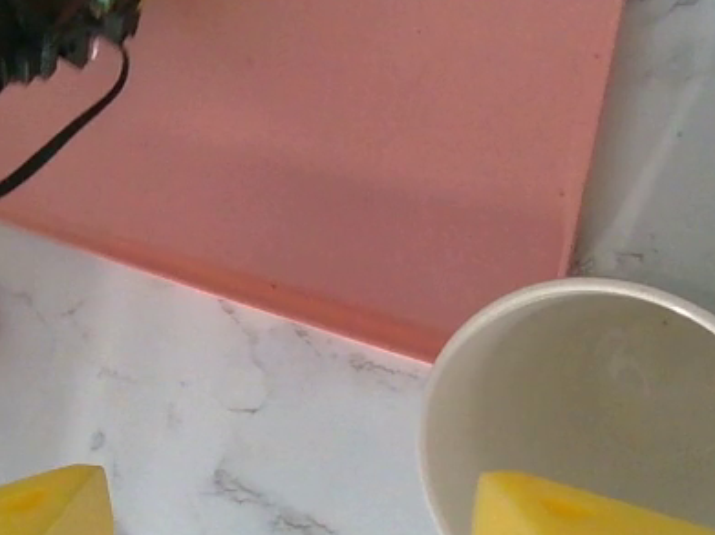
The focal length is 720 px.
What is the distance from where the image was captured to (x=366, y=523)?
0.992ft

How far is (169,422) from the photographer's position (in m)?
0.35

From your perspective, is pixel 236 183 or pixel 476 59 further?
pixel 236 183

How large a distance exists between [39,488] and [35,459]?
36.8 cm

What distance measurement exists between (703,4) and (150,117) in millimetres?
241

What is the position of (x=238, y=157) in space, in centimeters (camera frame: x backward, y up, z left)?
(-32.2, 5.0, 5.4)

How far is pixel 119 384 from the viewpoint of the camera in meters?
0.37

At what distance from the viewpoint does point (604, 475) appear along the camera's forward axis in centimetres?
24.4

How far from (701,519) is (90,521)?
0.669ft

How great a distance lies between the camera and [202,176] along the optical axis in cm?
33.2

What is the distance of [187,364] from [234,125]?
0.12 m

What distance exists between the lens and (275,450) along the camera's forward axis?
323mm

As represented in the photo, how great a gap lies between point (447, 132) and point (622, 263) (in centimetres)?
7.8

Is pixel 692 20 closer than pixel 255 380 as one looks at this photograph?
Yes

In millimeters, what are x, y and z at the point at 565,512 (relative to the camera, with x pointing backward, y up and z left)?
(-82, -26, -22)

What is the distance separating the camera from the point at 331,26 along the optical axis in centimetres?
29.5

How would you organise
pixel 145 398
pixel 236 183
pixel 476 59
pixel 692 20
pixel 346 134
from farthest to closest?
pixel 145 398 → pixel 236 183 → pixel 346 134 → pixel 476 59 → pixel 692 20

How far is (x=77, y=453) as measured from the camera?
0.39 metres

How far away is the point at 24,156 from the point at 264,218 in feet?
0.57

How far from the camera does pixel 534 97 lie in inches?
10.12

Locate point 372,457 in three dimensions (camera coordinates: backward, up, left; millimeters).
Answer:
(-300, -77, -5)

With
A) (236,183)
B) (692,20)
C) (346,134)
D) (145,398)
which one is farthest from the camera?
(145,398)
